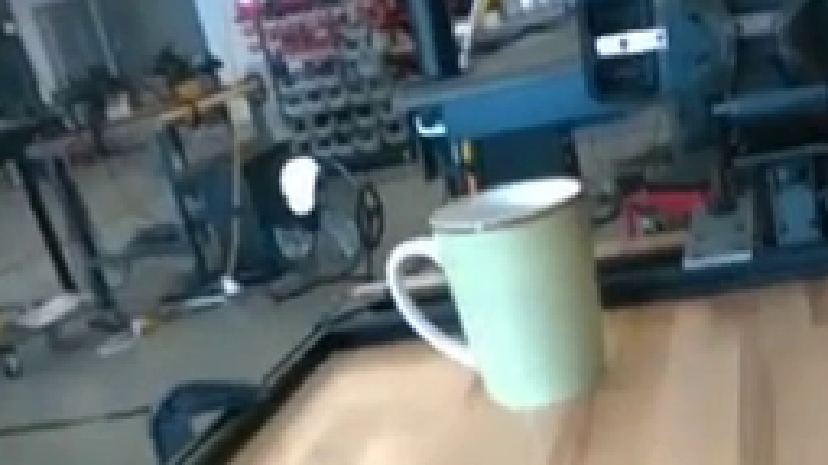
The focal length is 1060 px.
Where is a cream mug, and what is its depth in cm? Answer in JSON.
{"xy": [508, 245], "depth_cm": 49.9}
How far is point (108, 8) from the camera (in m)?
3.873
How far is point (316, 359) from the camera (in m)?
0.612
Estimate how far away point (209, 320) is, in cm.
314.5
